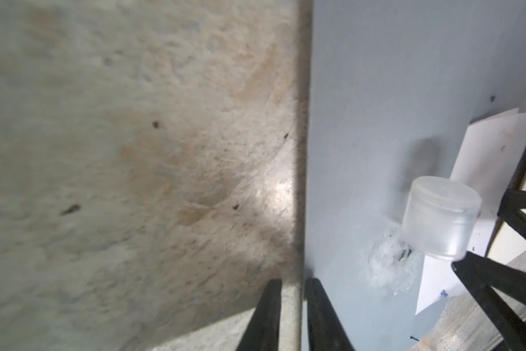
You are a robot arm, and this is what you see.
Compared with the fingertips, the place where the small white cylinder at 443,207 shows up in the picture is higher.
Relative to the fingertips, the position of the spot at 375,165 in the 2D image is higher.
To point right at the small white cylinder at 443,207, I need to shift 2 inches to the right and 1 inch up.
